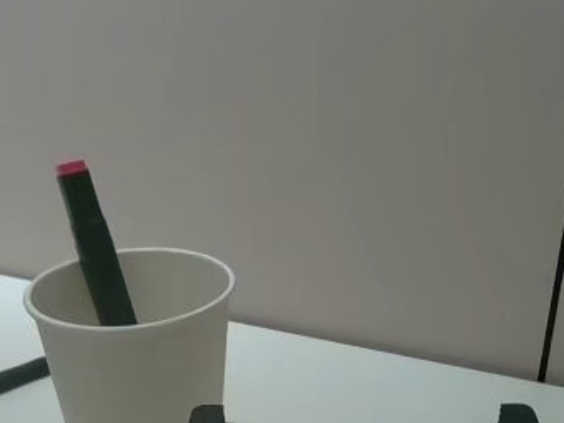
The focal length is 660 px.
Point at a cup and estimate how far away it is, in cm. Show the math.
Location: (130, 382)
Edge pixels: (58, 402), (224, 348)
Size in pixels = √((224 - 58)² + (402 - 348)²) = 175 px
Real size ≈ 7.2 cm
Depth = focal length × real size / size in pixels = 660 × 7.2 / 175 = 27.2 cm
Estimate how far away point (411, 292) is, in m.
0.445
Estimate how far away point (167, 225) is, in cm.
49.7
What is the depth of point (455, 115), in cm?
39.0
